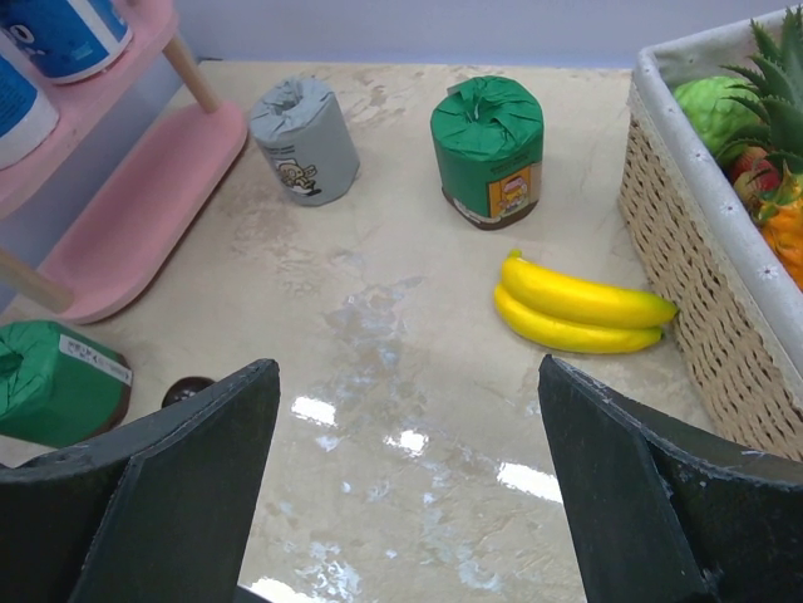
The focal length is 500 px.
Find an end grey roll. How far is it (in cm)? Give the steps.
Location: (299, 131)
Edges: (276, 85), (342, 195)
Size in pixels = √((342 − 276)² + (195 − 85)²) = 128 px
Actual size ≈ 14.8 cm
Depth = focal length × actual size / size in pixels = 500 × 14.8 / 128 = 57.8 cm
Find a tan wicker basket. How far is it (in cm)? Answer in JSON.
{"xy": [734, 339], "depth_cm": 33.4}
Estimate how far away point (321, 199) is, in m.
0.627
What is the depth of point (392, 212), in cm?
60.3
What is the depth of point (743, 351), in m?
0.326
